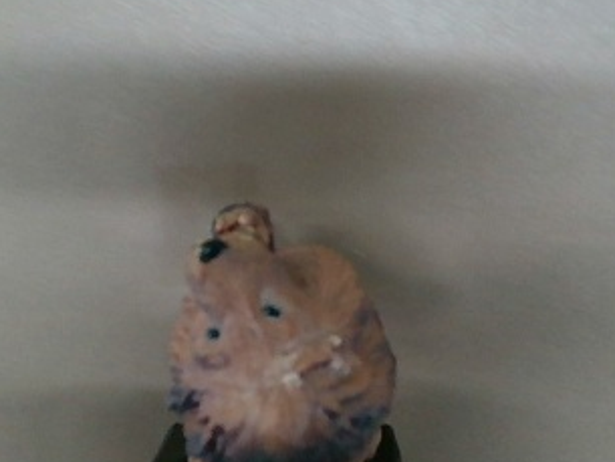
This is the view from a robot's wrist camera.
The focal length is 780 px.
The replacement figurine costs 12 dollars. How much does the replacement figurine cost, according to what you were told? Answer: 12 dollars
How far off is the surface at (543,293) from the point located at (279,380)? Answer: Approximately 96 millimetres
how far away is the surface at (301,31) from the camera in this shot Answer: Approximately 166 millimetres
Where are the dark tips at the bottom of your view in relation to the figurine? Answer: They are next to the figurine, one on its left and one on its right.
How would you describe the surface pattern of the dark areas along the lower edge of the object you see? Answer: Uneven, bluish-purple patches
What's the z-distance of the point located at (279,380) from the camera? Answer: Approximately 103 millimetres
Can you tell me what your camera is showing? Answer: A small, lumpy, orange-pink painted figurine with dark patches sits in front of a plain greyish background, with dark gripper tips at the bottom edge.
